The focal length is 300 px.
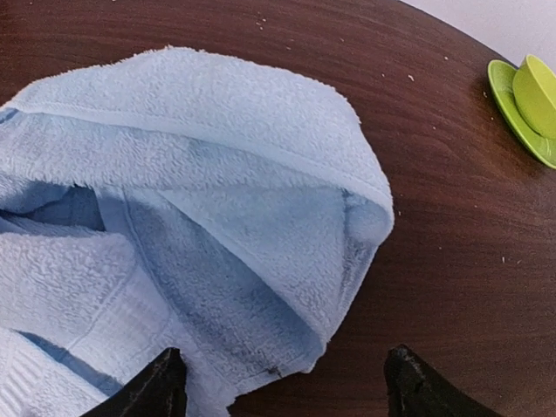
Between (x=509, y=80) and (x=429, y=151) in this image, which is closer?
(x=429, y=151)

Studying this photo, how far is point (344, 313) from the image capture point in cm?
14.3

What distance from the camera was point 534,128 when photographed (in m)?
0.241

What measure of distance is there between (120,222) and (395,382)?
0.135 meters

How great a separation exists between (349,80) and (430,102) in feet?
0.260

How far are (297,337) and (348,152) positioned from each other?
0.271 feet

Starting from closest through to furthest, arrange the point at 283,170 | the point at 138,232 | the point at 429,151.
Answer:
the point at 283,170 → the point at 138,232 → the point at 429,151

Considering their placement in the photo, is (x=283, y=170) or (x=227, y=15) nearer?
(x=283, y=170)

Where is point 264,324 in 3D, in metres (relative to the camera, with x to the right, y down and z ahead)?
(-0.006, 0.051, 0.125)

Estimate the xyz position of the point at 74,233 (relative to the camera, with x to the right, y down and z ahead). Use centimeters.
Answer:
(-9.6, 1.2, 11.6)

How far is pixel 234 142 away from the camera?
0.339ft

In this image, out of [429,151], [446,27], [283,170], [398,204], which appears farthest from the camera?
[446,27]

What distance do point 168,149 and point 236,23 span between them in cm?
16.3

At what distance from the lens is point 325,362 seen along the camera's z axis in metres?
0.137

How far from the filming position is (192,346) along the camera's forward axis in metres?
0.116

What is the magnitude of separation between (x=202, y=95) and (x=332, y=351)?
5.27 inches

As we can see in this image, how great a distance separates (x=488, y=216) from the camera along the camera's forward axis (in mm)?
194

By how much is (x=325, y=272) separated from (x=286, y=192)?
37mm

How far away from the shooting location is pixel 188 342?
11.6 centimetres

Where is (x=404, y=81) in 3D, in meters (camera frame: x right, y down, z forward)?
(0.109, -0.109, 0.223)

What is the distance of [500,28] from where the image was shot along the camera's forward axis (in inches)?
10.88

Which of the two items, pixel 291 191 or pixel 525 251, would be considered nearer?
pixel 291 191

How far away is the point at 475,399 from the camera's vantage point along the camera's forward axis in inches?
5.57
